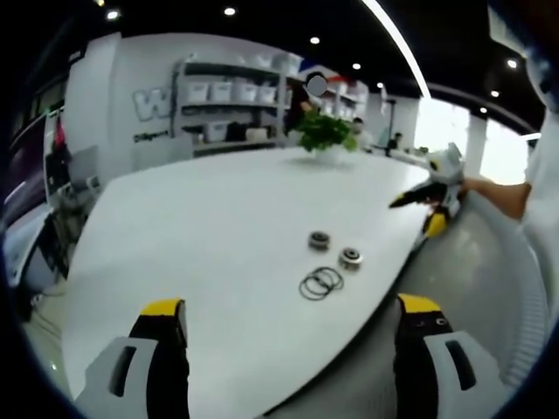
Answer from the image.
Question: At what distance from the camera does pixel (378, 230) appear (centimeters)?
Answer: 41.5cm

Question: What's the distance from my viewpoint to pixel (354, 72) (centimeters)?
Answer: 350.4cm

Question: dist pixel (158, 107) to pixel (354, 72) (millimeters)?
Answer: 4494mm

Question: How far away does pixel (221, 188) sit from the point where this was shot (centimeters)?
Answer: 59.6cm

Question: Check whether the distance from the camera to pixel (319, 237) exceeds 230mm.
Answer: yes

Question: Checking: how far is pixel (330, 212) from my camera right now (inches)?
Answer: 19.0in

